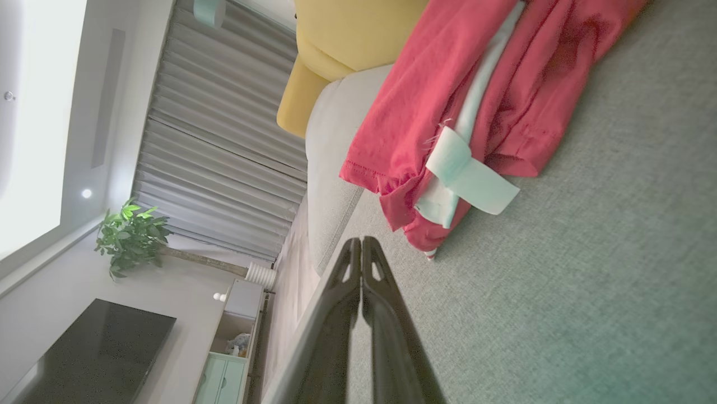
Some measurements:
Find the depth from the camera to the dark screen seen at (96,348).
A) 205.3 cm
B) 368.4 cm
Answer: A
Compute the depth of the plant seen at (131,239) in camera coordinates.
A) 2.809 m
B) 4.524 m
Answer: A
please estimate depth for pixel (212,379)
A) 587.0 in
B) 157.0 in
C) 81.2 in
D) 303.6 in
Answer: C
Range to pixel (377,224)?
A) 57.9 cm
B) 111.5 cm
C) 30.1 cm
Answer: C
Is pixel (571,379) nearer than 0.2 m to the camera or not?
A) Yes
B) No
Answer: A
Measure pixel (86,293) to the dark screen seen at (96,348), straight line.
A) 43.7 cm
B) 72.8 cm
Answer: B
